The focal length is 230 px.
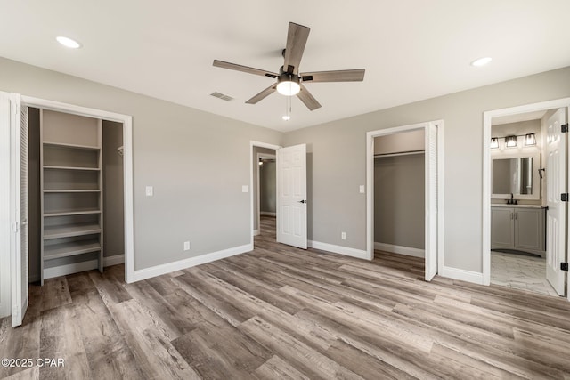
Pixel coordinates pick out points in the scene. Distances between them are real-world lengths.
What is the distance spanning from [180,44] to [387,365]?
310 centimetres

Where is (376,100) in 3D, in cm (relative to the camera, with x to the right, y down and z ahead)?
(134, -132, 340)

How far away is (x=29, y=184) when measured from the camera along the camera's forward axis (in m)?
3.01

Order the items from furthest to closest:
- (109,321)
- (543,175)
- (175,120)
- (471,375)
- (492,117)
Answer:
(543,175), (175,120), (492,117), (109,321), (471,375)

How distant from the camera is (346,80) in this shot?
200cm

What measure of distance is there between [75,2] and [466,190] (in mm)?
4373

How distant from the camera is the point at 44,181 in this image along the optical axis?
3.24 meters

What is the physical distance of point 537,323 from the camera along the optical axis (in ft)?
6.97

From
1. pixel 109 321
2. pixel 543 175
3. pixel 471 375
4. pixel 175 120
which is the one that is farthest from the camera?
pixel 543 175

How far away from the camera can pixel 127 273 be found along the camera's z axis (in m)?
3.05

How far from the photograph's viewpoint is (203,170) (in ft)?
12.7

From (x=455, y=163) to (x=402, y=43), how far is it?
1.94m

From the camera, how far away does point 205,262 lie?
3.85m

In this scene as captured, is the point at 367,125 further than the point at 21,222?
Yes

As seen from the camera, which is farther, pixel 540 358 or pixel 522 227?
pixel 522 227

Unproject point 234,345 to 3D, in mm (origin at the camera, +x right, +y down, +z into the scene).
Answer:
(-406, 1256, 1861)

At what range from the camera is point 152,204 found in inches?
130

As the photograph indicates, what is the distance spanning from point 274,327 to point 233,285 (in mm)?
1055

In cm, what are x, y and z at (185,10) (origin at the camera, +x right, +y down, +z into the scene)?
(-73, -132, 170)

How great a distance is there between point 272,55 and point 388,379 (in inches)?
109

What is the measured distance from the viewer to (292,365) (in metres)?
1.65

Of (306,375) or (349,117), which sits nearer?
(306,375)

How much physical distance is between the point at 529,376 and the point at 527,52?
274 cm
